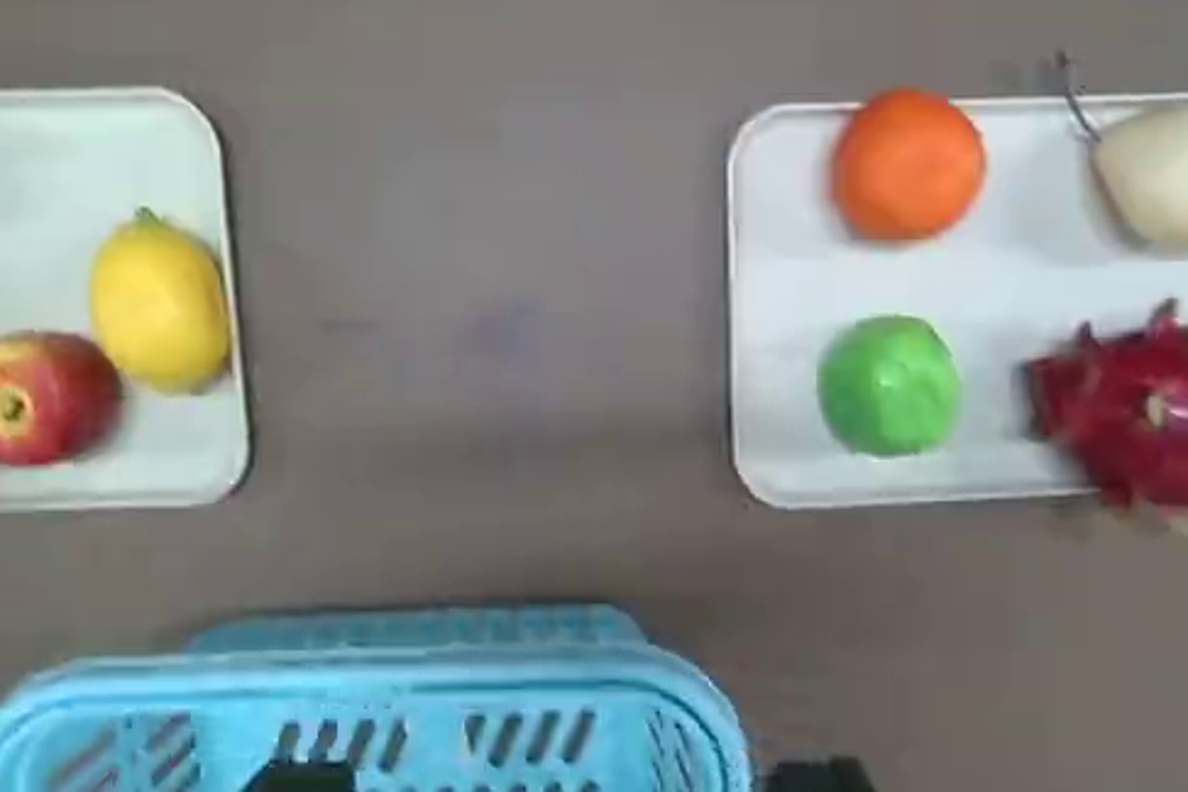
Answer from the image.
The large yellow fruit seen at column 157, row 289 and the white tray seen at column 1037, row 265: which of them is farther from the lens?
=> The white tray.
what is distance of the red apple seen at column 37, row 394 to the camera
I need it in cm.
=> Approx. 46.6 centimeters.
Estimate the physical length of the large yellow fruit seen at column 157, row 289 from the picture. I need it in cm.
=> Approx. 9.0 centimeters.
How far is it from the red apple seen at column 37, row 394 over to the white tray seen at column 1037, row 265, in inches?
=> Approx. 21.0 inches.
